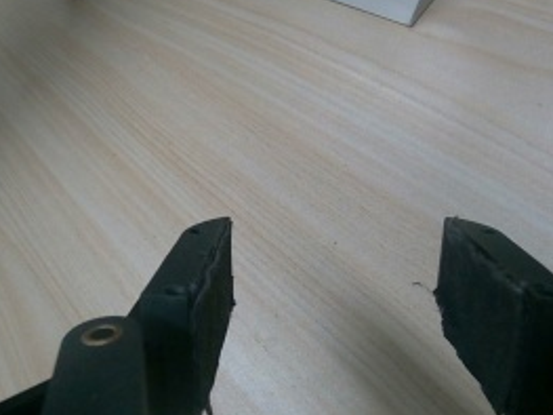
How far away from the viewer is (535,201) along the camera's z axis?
0.451 feet

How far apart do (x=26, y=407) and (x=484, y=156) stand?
14.2 centimetres

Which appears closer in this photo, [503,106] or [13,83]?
[503,106]

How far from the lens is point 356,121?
0.173 metres

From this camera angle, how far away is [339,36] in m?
0.194

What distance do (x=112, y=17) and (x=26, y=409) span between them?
0.807ft

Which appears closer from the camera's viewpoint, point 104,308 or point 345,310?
point 345,310

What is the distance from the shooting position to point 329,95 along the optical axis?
7.20 inches

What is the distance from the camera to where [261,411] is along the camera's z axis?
14.1 cm

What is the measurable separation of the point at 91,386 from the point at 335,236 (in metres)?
0.109

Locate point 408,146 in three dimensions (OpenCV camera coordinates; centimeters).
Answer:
(4.7, -2.2, 16.1)

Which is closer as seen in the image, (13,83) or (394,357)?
(394,357)

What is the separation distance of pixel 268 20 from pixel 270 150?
72 mm

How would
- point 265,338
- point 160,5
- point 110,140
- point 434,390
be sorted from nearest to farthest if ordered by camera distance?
point 434,390 < point 265,338 < point 110,140 < point 160,5

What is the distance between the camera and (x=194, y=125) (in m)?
0.203

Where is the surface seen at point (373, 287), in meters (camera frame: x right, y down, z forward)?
(0.031, 0.026, 0.145)

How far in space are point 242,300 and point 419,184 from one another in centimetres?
7.3

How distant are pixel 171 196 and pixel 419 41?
0.117 metres

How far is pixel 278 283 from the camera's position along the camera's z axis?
0.157 meters

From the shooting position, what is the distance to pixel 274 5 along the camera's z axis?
0.712ft

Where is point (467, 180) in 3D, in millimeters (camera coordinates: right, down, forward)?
(63, -9, 148)

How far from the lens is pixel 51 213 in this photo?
21.0 cm

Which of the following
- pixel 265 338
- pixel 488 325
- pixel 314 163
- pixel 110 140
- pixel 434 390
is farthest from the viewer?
pixel 110 140
